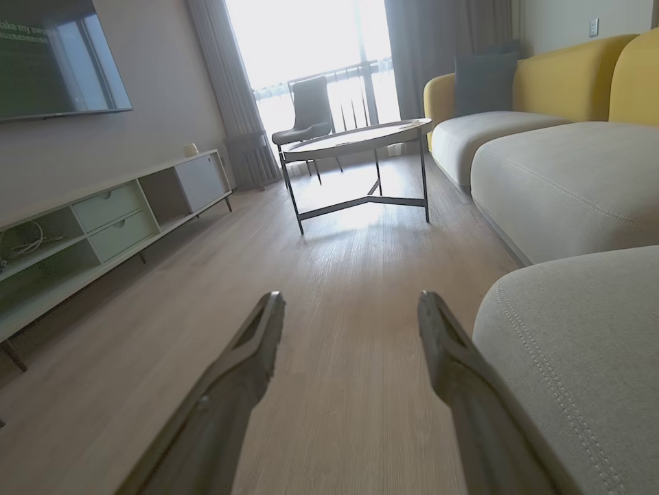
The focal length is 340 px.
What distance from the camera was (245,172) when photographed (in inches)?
139.47

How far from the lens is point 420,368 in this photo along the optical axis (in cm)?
80.6

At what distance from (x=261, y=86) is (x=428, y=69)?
68.92 inches

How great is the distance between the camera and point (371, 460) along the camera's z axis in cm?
62.8

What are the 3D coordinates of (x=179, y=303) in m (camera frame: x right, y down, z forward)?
(-0.641, 0.240, 1.493)

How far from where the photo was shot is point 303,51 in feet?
11.48

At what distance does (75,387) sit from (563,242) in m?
1.46

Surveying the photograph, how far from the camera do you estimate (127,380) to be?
3.510ft

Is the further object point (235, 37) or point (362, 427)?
point (235, 37)

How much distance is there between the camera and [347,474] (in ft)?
2.03

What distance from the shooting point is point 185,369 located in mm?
1051

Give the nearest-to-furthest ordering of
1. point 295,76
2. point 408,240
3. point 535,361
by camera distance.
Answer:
point 535,361
point 408,240
point 295,76

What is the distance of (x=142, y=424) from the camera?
879 millimetres

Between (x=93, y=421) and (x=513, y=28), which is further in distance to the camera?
(x=513, y=28)

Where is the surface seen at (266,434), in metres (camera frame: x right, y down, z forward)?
(-0.136, 0.409, 0.748)

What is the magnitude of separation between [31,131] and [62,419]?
1608 millimetres

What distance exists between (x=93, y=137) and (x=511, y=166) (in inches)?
93.76

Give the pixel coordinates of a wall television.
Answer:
(14, 56)
